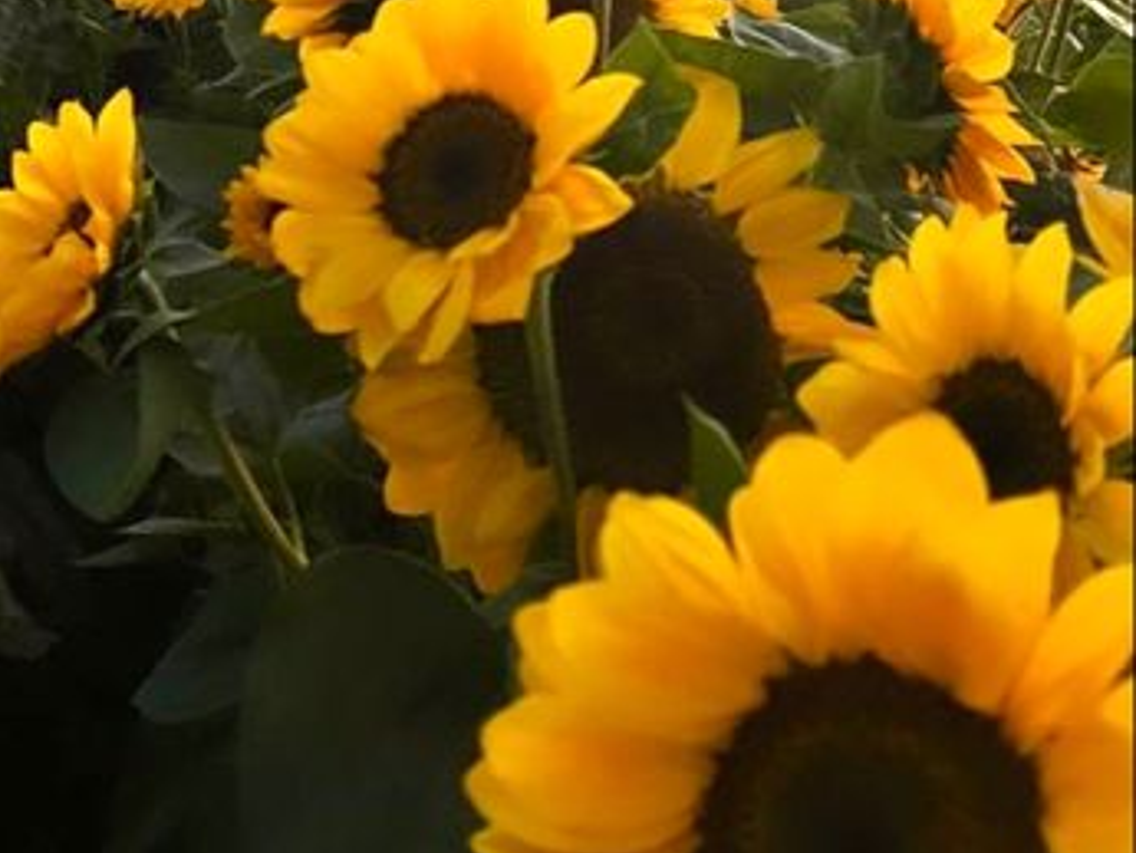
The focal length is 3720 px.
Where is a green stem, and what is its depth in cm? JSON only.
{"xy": [551, 410], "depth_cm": 120.3}
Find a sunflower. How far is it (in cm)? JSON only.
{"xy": [627, 347], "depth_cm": 125.5}
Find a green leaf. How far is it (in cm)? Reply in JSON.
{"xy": [363, 762], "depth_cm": 115.8}
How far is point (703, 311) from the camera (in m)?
1.260
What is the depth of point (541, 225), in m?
1.197
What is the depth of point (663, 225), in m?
1.291
